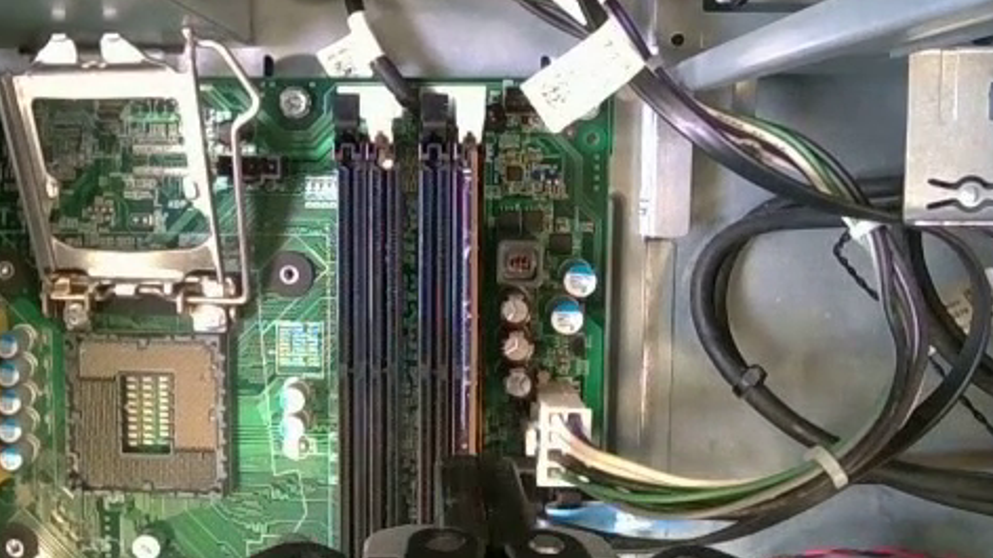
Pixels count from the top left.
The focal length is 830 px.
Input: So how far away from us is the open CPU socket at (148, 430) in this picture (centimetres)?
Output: 21.8
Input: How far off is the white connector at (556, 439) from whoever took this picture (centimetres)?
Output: 19.0
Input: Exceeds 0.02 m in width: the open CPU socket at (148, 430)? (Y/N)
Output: Y.
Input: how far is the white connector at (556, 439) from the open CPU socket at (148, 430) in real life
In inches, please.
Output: 4.2
